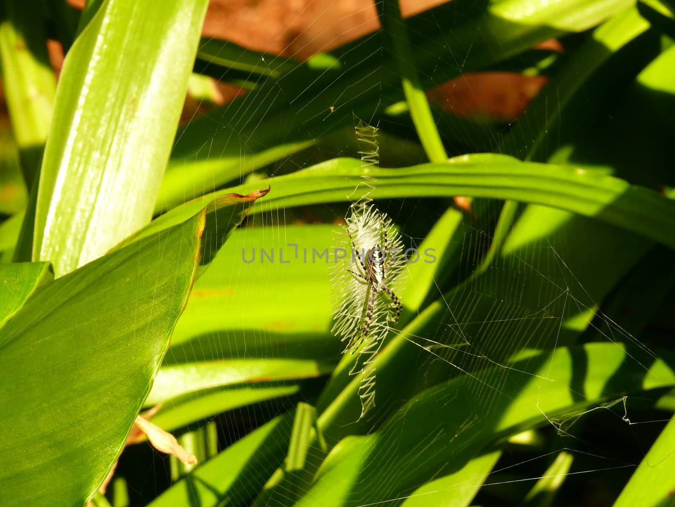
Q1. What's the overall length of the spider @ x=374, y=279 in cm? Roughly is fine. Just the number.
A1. 4

